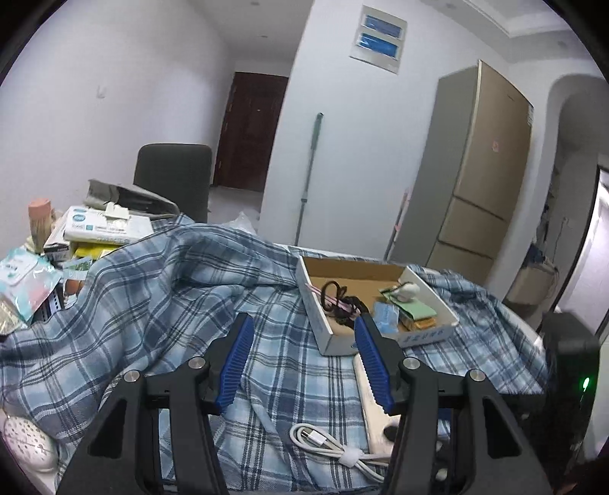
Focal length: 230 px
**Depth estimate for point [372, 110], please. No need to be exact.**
Roughly 120 centimeters.

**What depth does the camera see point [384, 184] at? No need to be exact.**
Roughly 141 centimeters from the viewpoint.

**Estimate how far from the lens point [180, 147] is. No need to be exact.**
Its depth is about 79 centimeters.

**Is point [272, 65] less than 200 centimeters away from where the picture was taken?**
No

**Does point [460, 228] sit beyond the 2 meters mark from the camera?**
No

